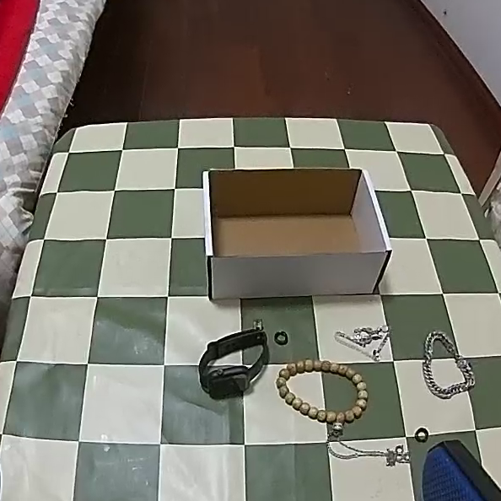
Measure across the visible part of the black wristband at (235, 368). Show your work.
Actual size ≈ 5.8 cm
Edge pixels: (225, 336), (244, 393)
Size in pixels = √((244 − 225)² + (393 − 336)²) = 60 px
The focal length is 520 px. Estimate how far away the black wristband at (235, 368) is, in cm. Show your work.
Distance from the camera = focal length × actual size ÷ size in pixels = 520 × 5.8 ÷ 60 = 50.3 cm
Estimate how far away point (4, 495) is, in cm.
41.5
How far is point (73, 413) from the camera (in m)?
0.46
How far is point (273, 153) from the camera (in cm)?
66.6
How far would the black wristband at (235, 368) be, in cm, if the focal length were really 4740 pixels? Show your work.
Distance from the camera = focal length × actual size ÷ size in pixels = 4740 × 5.8 ÷ 60 = 458.2 cm
